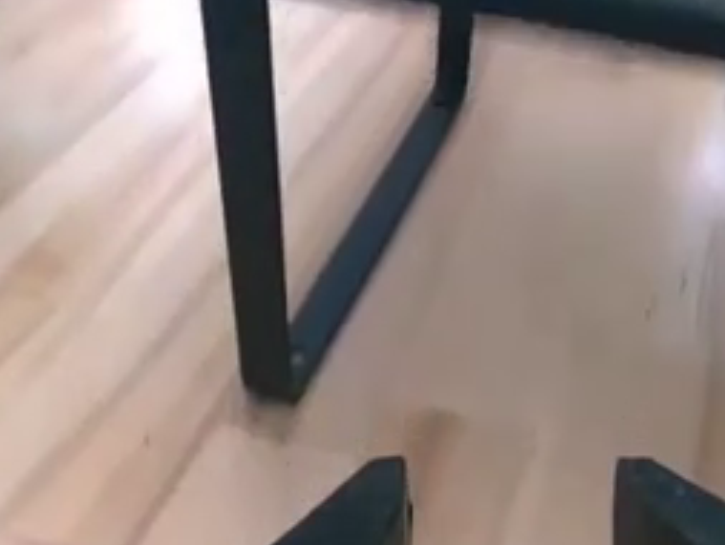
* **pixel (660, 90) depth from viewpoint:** 0.431 m
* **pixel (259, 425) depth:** 0.264 m
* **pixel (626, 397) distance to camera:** 0.274 m
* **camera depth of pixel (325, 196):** 0.356 m
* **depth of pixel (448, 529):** 0.236 m
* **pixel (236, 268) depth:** 0.245 m
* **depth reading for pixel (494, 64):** 0.447 m
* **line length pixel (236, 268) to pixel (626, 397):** 0.122 m
